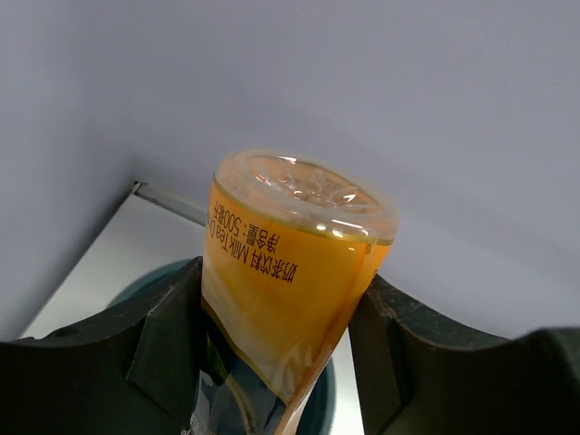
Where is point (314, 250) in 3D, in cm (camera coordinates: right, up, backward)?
(0.6, -0.8, -9.1)

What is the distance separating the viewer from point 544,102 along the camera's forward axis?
0.385 metres

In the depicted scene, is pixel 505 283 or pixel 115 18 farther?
pixel 505 283

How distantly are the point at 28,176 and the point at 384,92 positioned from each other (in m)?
0.417

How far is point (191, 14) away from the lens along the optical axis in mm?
416

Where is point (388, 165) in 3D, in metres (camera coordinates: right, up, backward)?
(0.135, 0.071, -0.496)

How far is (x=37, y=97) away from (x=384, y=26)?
0.359 metres

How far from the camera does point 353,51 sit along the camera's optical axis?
39.9 centimetres

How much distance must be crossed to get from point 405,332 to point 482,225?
52.4 cm

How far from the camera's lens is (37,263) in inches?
19.74

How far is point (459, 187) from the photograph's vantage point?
1.610ft

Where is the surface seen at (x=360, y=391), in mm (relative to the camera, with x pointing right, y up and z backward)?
(22, -53, -109)

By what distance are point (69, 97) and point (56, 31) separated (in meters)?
0.081

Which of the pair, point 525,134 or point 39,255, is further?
point 39,255

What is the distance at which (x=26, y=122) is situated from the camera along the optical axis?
14.39 inches

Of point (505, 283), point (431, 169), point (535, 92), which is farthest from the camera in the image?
point (505, 283)

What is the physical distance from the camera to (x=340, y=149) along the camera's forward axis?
500 mm

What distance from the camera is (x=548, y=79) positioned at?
14.49 inches

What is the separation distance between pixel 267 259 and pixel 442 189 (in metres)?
0.463

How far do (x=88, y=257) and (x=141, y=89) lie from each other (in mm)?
275

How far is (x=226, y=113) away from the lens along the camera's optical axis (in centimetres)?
50.9

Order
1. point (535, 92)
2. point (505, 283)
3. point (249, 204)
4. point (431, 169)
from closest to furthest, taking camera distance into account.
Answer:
point (249, 204) < point (535, 92) < point (431, 169) < point (505, 283)

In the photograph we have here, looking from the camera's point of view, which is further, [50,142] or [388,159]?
[388,159]
